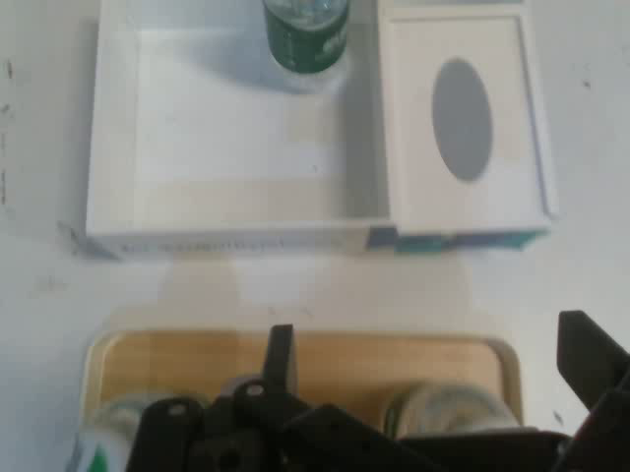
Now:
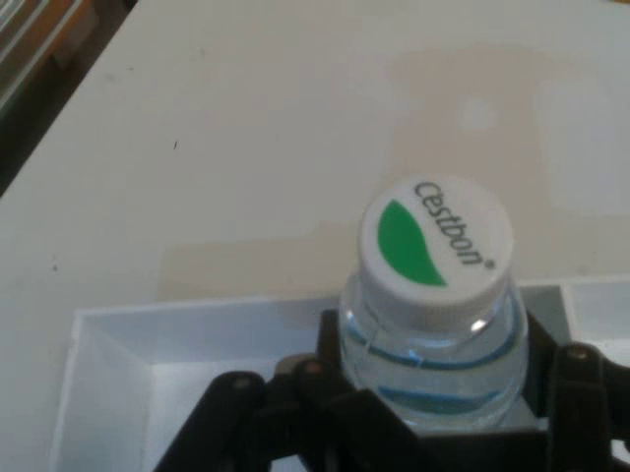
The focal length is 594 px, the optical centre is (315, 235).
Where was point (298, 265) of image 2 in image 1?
out of view
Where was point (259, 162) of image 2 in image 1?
out of view
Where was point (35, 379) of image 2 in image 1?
[61, 48]
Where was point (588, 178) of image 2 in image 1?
out of view
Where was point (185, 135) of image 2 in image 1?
out of view
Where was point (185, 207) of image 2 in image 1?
out of view
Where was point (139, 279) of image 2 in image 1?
out of view
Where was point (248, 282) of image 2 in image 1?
out of view
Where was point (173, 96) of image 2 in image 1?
out of view
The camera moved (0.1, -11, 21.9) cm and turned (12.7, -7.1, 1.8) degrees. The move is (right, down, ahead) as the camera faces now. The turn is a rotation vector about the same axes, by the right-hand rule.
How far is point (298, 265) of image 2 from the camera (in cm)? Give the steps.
Match in image 1: out of view, so can't triangulate
Estimated depth ≈ 33.2 cm
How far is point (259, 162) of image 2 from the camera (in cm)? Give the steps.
Match in image 1: out of view, so can't triangulate
Estimated depth ≈ 36.8 cm
